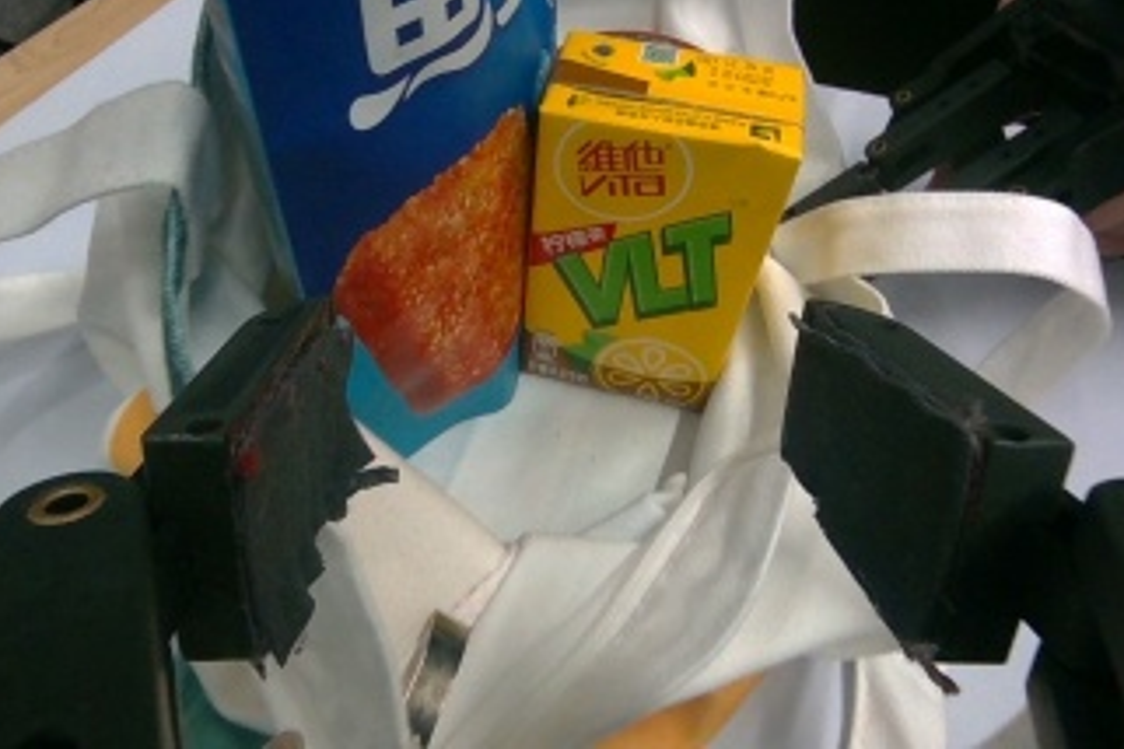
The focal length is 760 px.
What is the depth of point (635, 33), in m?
0.313
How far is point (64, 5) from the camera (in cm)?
165.4
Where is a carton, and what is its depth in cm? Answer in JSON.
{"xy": [670, 120], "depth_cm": 18.1}
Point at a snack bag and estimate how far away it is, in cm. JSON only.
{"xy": [379, 8], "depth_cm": 13.5}
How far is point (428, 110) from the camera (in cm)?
15.7
